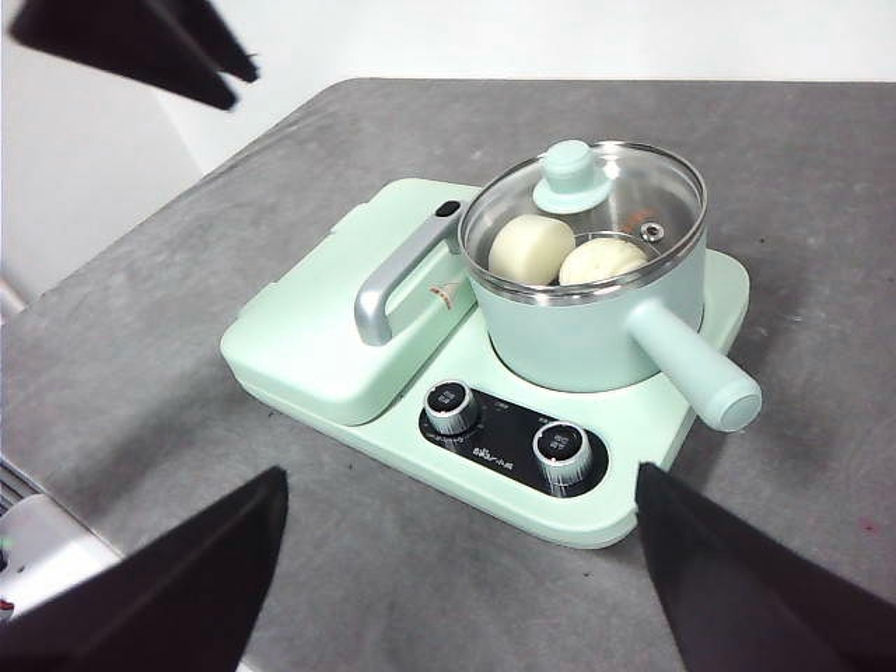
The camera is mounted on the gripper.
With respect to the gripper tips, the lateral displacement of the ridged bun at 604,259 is 9.2 centimetres right.
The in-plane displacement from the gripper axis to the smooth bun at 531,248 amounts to 4.9 centimetres right and 2.9 centimetres down.
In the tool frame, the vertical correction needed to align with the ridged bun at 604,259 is 2.9 centimetres down.
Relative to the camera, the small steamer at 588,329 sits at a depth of 37.2 centimetres.
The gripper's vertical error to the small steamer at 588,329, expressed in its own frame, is 6.0 centimetres down.
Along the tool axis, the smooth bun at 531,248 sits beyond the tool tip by 31.8 centimetres.
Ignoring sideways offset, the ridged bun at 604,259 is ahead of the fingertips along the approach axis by 28.7 centimetres.
